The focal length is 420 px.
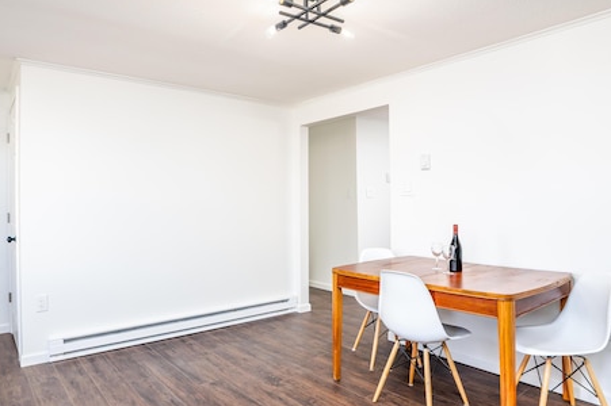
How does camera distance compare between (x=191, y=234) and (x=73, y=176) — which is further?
(x=191, y=234)

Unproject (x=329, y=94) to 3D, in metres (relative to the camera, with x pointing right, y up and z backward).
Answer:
(0.23, 1.08, -4.21)

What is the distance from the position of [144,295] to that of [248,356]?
3.61 ft

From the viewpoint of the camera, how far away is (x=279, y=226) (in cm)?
461

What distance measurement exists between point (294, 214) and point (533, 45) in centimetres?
270

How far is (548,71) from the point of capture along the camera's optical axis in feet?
9.02

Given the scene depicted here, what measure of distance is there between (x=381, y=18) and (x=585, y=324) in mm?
2048

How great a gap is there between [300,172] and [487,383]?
2.70m

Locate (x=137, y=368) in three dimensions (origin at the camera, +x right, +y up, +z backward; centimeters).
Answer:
(-123, -121, -296)

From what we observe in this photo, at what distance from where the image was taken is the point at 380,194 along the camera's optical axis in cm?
566

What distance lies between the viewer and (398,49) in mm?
3010

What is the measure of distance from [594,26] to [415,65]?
1.14m

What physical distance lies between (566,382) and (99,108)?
380cm

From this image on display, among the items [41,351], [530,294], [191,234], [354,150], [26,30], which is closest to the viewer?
[530,294]

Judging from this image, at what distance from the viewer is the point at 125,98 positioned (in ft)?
11.5

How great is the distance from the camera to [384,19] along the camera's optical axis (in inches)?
99.5

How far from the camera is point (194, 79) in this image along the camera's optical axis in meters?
3.62

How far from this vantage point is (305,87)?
394cm

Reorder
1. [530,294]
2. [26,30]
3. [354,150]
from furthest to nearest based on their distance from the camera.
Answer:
[354,150]
[26,30]
[530,294]

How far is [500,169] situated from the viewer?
2952 mm

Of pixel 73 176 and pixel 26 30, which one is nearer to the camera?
pixel 26 30

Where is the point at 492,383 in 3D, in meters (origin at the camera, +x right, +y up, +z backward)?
(1.22, -1.19, -2.82)

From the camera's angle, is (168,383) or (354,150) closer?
(168,383)
